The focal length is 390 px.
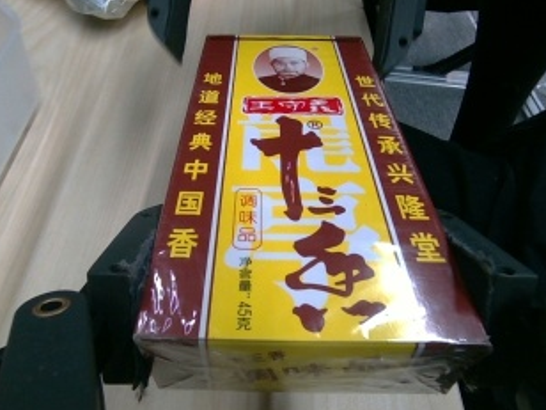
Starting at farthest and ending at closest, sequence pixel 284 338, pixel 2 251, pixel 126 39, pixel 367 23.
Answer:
pixel 367 23 → pixel 126 39 → pixel 2 251 → pixel 284 338

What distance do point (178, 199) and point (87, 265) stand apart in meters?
0.119

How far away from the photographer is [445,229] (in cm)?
7.8

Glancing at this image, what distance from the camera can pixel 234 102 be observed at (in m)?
0.102

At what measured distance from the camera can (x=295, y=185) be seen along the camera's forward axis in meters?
0.081

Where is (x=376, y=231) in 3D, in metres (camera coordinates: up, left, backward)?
(-0.005, -0.020, -0.074)

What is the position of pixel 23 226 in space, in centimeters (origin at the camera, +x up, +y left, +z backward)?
(-1.0, 12.0, -17.9)

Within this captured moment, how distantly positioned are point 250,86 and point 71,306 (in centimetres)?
7.2

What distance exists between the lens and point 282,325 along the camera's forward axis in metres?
0.061

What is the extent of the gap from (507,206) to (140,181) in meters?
0.262

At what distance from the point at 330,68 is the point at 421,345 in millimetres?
83

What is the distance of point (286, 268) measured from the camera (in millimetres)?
67

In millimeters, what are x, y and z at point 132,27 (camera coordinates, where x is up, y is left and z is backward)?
(135, 108, -288)

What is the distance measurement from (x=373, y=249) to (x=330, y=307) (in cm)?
1.5

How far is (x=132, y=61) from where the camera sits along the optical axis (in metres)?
0.264

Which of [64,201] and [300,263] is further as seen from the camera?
[64,201]

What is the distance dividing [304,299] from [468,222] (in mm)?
269

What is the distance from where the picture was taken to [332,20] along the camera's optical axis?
32.2 cm

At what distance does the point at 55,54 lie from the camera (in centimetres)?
26.1

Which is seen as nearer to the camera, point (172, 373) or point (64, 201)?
point (172, 373)

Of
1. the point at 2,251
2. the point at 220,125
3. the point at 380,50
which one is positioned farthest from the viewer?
the point at 2,251

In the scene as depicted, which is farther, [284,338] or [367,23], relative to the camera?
[367,23]

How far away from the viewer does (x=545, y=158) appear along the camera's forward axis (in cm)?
29.4
